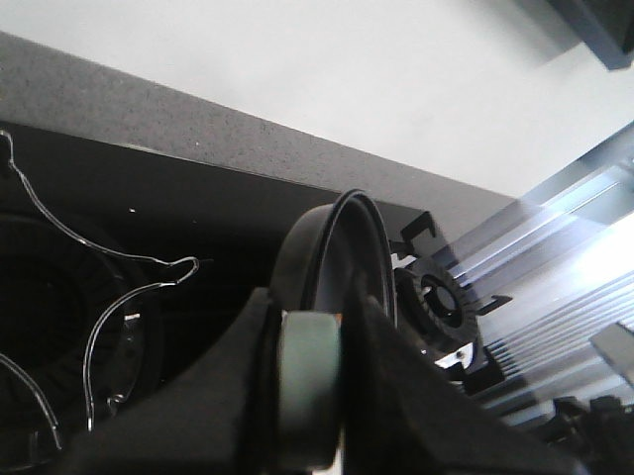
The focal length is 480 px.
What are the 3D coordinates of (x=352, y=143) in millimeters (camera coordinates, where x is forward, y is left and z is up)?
(711, -50, 105)

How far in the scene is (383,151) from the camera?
0.756 metres

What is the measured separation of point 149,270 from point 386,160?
492mm

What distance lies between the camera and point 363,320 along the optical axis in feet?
0.342

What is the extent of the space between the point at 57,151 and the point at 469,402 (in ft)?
1.313

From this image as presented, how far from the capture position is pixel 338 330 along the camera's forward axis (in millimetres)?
106

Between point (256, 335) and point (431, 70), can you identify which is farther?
point (431, 70)

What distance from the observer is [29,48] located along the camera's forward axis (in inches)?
16.77

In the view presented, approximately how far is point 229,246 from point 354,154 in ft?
1.093

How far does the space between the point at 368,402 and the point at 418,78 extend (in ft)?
1.945

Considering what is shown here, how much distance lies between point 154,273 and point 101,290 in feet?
0.171

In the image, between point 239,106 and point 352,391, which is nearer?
point 352,391

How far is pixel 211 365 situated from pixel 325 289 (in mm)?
177

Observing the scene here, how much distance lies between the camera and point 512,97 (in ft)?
2.417

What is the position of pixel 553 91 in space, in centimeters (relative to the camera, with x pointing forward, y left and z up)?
(75.8, -36.4, 19.2)

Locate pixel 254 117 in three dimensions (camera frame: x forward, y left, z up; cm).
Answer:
(59.6, 7.8, 12.1)

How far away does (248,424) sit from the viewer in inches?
2.62

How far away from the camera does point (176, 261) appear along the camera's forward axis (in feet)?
1.313

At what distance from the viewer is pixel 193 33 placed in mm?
463

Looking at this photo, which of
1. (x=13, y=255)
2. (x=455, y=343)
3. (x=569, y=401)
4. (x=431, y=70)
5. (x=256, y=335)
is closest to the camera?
(x=256, y=335)

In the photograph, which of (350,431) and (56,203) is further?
(56,203)

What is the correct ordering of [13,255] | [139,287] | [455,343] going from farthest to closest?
[455,343] > [139,287] > [13,255]

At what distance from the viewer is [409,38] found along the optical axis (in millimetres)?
558
